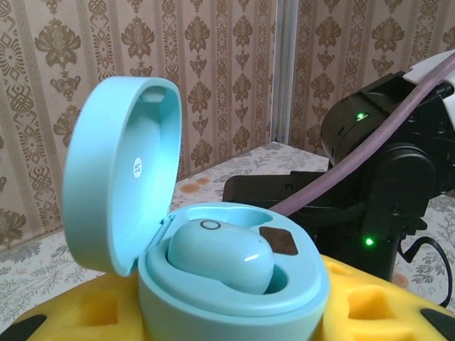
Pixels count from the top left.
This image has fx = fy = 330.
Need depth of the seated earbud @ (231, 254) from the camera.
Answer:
approximately 57mm
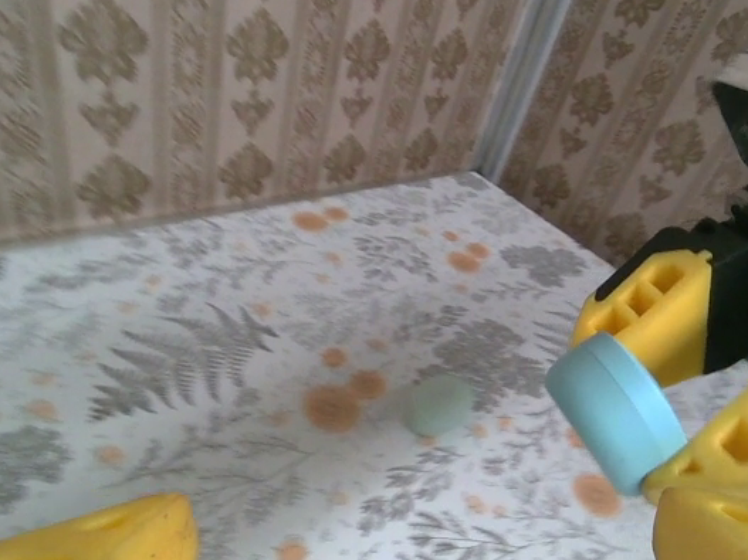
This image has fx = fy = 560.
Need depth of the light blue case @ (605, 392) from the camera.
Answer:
approximately 151mm
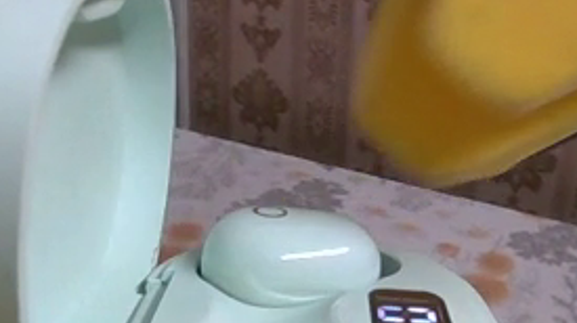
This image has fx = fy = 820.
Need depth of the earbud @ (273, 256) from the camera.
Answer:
approximately 90mm
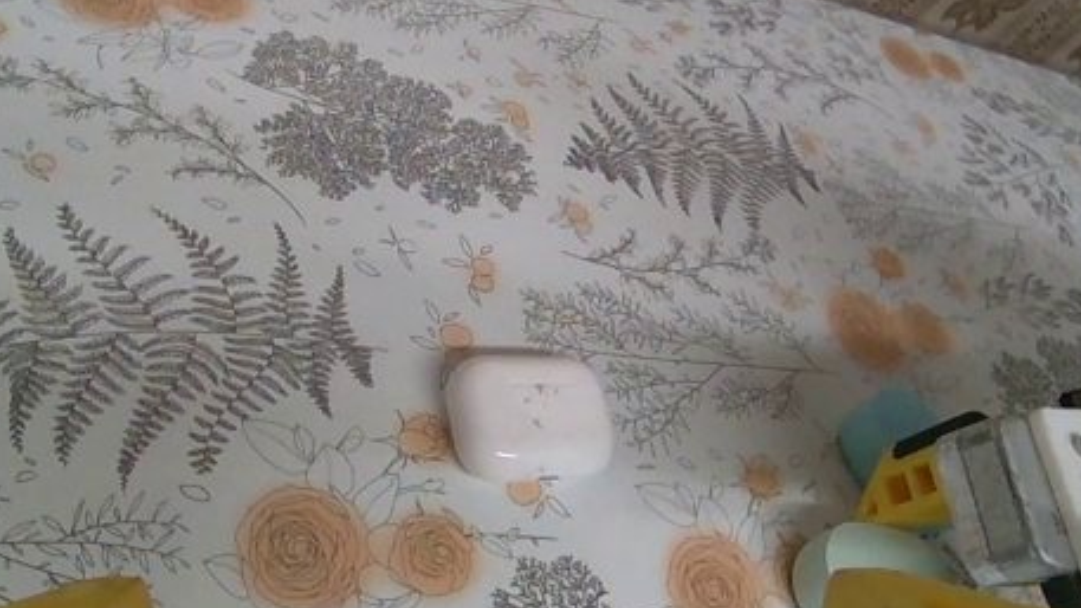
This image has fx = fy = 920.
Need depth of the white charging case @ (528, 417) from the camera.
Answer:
approximately 309mm
